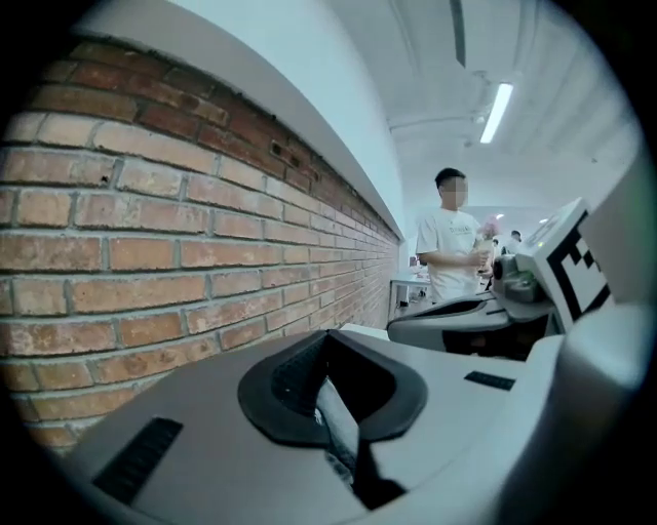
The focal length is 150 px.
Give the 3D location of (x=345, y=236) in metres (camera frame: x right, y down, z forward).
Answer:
(0.091, -0.111, 0.736)

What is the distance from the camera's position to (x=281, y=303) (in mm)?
399

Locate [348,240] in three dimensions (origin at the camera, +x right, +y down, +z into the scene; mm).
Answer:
(110, -95, 763)

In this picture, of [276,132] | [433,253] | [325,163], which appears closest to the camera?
[276,132]

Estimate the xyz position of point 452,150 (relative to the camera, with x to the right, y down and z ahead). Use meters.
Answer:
(2.330, -2.030, 2.023)

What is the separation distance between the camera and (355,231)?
0.85 m

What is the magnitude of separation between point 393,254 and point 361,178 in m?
1.86

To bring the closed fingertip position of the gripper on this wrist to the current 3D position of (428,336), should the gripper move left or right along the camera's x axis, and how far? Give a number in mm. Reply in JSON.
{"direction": "right", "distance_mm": 69}

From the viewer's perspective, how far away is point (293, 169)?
1.356 ft

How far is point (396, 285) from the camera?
6.525ft

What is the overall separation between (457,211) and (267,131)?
113.6 cm

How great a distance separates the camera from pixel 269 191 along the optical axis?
0.35m

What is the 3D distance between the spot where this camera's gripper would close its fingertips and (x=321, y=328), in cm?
50.8

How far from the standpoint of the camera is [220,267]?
0.26m

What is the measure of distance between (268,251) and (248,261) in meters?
0.06

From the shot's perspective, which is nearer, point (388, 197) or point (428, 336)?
point (428, 336)

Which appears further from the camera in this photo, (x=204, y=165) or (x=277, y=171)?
(x=277, y=171)

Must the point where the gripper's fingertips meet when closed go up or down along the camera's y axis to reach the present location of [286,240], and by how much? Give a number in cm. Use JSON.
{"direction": "up", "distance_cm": 10.5}

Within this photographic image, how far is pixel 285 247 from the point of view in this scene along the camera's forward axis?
0.41m

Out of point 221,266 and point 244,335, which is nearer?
point 221,266

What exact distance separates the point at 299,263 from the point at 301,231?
9.7cm

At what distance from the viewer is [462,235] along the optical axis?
2.479 ft

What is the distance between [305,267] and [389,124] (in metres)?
2.21

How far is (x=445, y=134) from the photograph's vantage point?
67.36 inches

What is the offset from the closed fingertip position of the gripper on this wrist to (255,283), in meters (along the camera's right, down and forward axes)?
(-0.170, 0.002, 0.219)

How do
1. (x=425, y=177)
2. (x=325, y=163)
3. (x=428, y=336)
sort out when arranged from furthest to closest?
(x=425, y=177), (x=325, y=163), (x=428, y=336)

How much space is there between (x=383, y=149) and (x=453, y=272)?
100.7 cm
